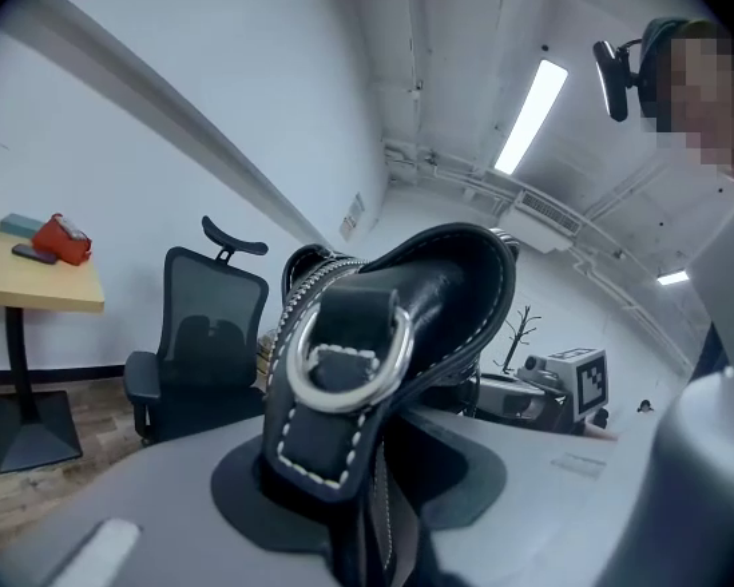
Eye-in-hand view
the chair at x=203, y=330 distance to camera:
0.7 m
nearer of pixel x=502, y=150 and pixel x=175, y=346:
pixel x=175, y=346
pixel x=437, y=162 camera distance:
2.2 m
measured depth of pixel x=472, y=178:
2.3 m
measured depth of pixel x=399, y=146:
2.2 m
